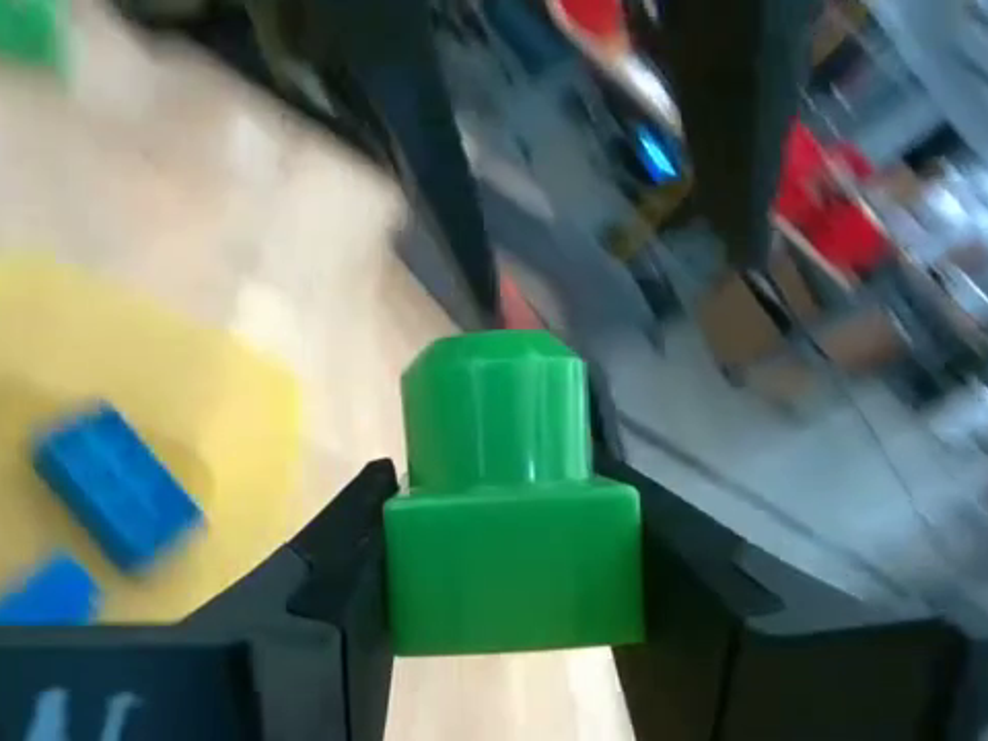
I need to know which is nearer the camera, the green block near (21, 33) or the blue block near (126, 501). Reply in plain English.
The blue block, it seems.
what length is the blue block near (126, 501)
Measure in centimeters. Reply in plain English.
Probably 6.0cm.
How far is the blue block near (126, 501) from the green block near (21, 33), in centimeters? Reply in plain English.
roughly 27.9cm
